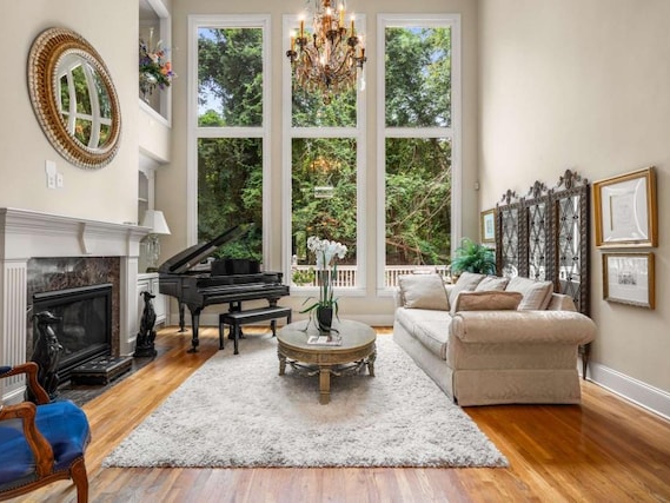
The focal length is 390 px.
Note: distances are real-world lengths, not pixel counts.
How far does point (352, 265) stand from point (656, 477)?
4453 millimetres

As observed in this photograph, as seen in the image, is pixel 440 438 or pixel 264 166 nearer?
pixel 440 438

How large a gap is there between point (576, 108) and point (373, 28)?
3.59 metres

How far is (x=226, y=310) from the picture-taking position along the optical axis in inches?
239

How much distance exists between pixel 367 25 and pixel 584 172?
4.12 meters

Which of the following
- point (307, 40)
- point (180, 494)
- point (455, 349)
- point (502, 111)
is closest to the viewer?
point (180, 494)

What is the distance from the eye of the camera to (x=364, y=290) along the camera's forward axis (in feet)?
20.1

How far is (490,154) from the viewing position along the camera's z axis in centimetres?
567

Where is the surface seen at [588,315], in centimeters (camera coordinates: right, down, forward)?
(226, 57, 356)

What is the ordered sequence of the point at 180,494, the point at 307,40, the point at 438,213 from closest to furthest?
1. the point at 180,494
2. the point at 307,40
3. the point at 438,213

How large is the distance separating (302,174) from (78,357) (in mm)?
3855

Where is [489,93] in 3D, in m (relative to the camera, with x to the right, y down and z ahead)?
(2.20, -2.26, 5.67)

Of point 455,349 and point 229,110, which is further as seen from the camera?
point 229,110

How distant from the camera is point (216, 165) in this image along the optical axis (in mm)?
6151

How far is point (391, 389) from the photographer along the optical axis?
3.25 m

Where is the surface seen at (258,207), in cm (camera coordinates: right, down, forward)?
(-120, -68, 611)

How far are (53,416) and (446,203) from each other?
18.5 feet

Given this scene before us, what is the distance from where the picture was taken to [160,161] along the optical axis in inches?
234

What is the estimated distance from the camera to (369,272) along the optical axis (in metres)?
6.14

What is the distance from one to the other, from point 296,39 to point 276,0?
3.09m

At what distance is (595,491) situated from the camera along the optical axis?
1948mm

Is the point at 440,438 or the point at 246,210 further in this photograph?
the point at 246,210

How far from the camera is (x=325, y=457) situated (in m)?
2.18
